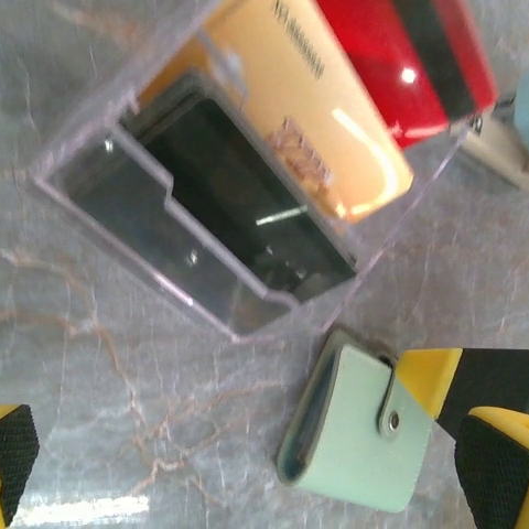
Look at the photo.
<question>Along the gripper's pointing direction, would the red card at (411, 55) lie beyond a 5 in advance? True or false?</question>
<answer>False.</answer>
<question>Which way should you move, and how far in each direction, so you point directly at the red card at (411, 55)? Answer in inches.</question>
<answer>Right by 2.2 in, up by 2.9 in.</answer>
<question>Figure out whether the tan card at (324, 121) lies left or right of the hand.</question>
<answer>Right.</answer>
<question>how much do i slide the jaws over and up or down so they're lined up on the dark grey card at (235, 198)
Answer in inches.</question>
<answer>Left by 0.1 in, up by 1.3 in.</answer>
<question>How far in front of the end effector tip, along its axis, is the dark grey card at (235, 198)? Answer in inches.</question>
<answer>Approximately 2.4 in.</answer>
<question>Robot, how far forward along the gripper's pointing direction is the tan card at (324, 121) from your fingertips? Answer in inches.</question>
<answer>Approximately 3.2 in.</answer>
